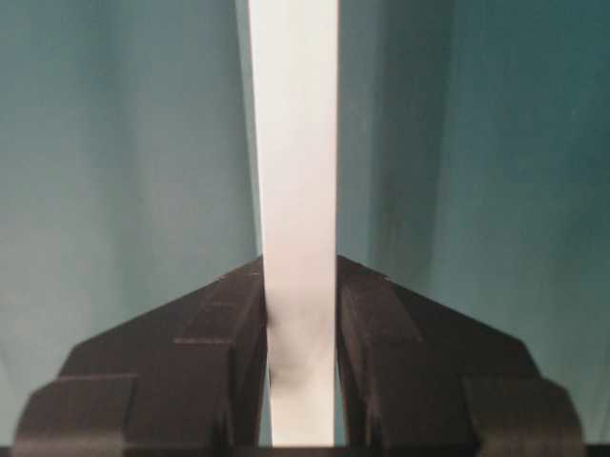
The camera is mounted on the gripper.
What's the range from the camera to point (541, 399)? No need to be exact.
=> Estimated at 3 in.
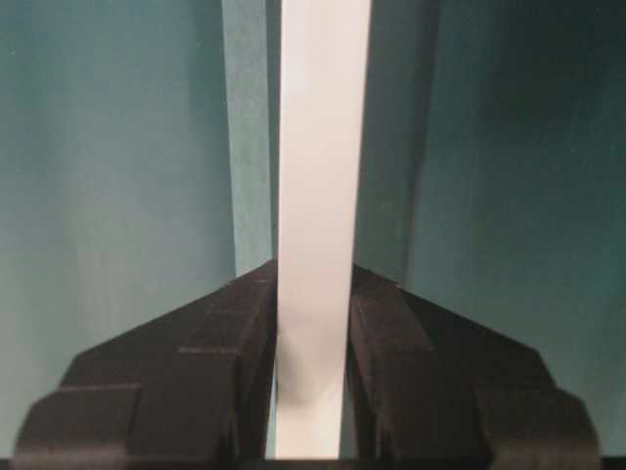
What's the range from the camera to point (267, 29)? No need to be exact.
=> Estimated at 7 in.
